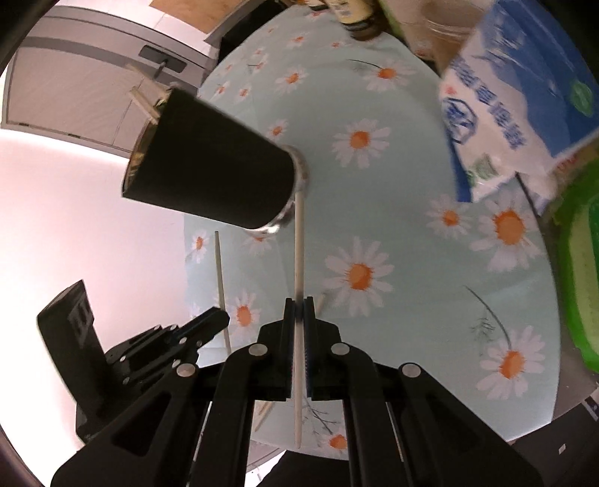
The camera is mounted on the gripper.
Query: Can you tell me whether pixel (135, 284) or pixel (282, 182) is closer to the camera?
a. pixel (282, 182)
b. pixel (135, 284)
Result: a
Query: Looking at this photo, what's the depth of pixel (341, 77)?
a. 12.4 cm
b. 22.9 cm
c. 42.2 cm
Result: b
Query: What's the difference between how far pixel (244, 133) is and how far pixel (465, 220) is from the camera?
a. 0.9 cm
b. 1.9 cm
c. 0.4 cm
d. 4.1 cm
Result: d
